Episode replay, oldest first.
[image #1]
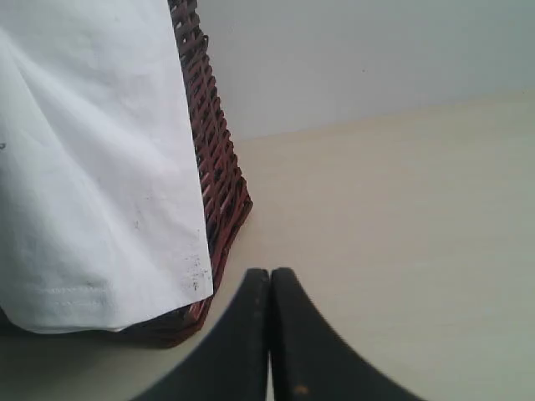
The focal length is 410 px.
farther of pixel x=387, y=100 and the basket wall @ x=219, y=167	pixel x=387, y=100
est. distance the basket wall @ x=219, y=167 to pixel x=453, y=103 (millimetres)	419
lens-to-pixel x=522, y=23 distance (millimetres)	595
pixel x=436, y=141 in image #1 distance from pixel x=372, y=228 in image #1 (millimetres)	204
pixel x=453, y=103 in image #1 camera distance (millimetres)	651
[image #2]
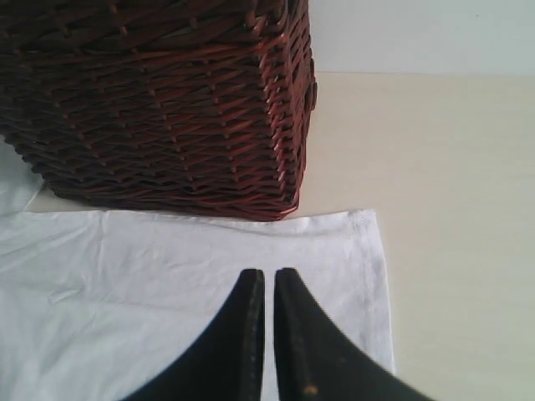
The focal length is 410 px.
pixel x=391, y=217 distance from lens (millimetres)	409
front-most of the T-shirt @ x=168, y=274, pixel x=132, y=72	pixel x=132, y=72
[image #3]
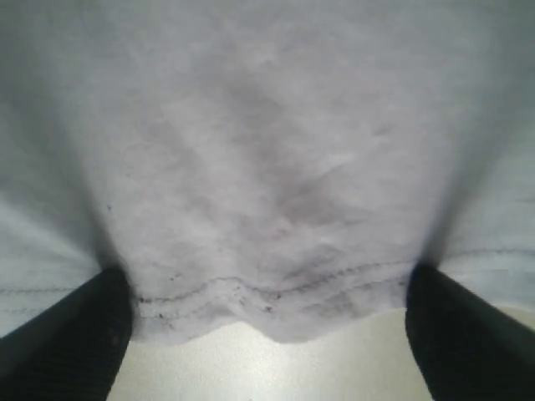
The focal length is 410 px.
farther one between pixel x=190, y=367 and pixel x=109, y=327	pixel x=190, y=367
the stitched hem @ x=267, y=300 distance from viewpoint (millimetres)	118
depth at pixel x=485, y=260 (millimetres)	108
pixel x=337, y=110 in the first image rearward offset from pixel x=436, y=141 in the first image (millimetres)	120
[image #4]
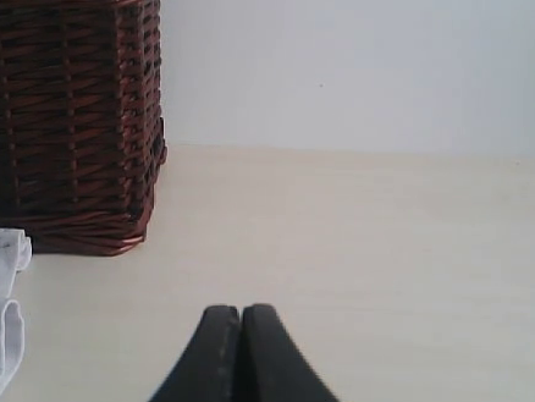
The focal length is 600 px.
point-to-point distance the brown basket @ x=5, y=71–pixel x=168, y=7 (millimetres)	257
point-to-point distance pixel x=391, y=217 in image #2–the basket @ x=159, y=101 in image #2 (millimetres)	247
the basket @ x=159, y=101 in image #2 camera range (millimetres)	304
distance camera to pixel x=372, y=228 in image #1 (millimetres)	427
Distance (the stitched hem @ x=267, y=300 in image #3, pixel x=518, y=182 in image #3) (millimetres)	70
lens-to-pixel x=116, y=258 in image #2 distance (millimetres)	417
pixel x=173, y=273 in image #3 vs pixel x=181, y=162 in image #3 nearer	pixel x=181, y=162 in image #3
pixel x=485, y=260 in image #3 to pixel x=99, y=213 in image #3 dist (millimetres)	99
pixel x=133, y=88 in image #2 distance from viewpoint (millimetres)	300
